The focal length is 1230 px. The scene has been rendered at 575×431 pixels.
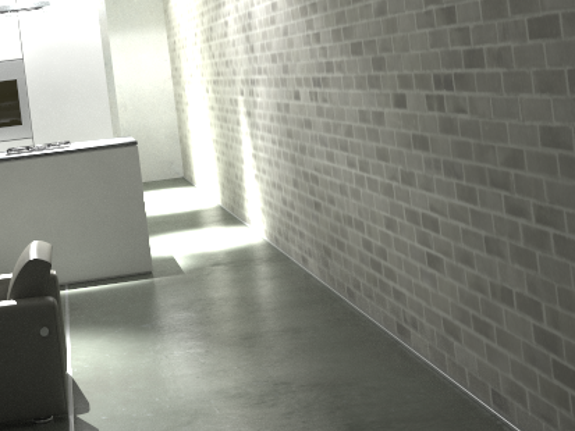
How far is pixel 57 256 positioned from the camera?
895 centimetres

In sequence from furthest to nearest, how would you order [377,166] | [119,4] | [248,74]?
[119,4], [248,74], [377,166]

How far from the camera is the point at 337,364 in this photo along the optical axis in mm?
5935

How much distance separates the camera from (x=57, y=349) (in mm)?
5400

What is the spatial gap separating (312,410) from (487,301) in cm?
91

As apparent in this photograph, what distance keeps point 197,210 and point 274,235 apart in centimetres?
311

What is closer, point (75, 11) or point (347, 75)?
point (347, 75)

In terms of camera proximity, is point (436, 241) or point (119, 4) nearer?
point (436, 241)

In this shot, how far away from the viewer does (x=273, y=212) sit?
31.5 feet

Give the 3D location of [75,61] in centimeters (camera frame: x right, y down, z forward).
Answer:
(-186, -134, 1068)

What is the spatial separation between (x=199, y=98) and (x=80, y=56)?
299 cm

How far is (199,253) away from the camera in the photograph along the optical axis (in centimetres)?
979

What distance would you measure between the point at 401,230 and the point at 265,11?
3.25 meters

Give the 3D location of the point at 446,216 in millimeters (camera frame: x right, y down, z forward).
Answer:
(651, -2, 5201)

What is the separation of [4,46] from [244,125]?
221 centimetres

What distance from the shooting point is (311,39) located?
732 cm

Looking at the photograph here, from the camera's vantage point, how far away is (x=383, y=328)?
6.50 m

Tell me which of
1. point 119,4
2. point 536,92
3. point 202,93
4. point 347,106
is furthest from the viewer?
point 119,4

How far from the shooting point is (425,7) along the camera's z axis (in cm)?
504

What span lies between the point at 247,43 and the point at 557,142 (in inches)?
237

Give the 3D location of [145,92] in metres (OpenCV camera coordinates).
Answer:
(-1.91, -1.65, 16.46)

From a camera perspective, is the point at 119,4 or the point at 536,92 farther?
the point at 119,4

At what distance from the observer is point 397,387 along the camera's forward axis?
546 cm
